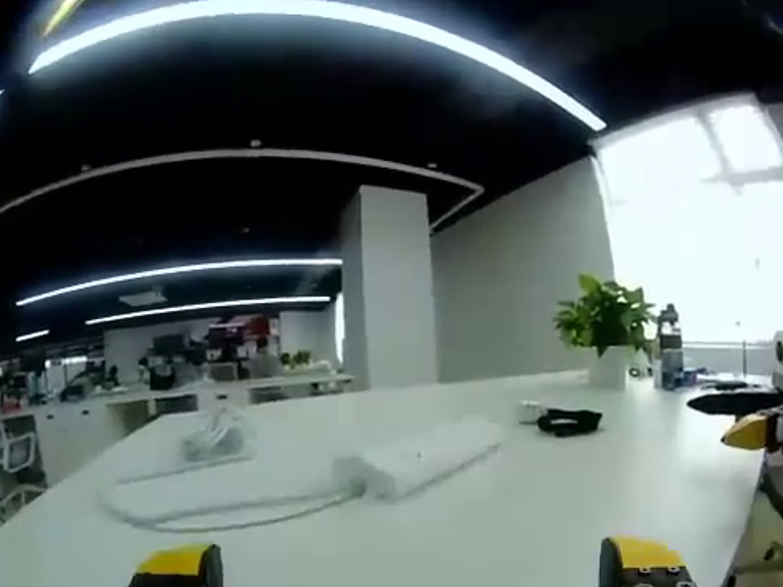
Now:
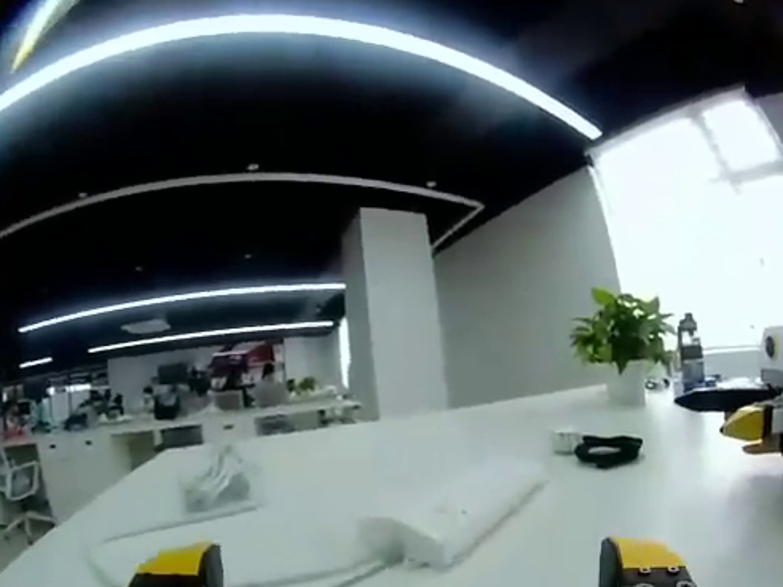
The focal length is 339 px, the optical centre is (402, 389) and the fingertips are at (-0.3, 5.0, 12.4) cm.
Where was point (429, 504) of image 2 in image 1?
[392, 450]
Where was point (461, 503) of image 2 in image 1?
[419, 449]
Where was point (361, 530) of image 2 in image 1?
[333, 468]
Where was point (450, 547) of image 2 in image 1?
[403, 484]
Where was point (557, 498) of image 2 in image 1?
[511, 456]
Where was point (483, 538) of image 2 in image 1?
[436, 480]
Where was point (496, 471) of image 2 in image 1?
[460, 431]
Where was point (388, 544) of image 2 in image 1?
[354, 479]
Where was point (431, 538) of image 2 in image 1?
[388, 475]
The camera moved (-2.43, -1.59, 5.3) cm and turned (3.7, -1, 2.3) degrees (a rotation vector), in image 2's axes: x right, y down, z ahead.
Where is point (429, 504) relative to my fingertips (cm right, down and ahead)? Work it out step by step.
In image 1: (392, 450)
Lens distortion: too large to triangulate
Estimated depth ~ 28.3 cm
Right of the camera ~ 2.3 cm
Down from the camera ~ 10.1 cm
Offset = (right, down, depth) - fingertips = (2.3, 10.1, 28.3) - (-0.3, 5.0, 12.4) = (2.6, 5.1, 15.9) cm
Between the fingers? no
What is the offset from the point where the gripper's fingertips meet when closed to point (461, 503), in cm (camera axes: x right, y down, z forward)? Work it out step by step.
In image 1: (419, 449)
Lens distortion: too large to triangulate
Estimated depth ~ 28.4 cm
Right of the camera ~ 5.2 cm
Down from the camera ~ 10.0 cm
Offset = (right, down, depth) - fingertips = (5.2, 10.0, 28.4) - (-0.3, 5.0, 12.4) = (5.5, 5.0, 16.0) cm
Between the fingers? no
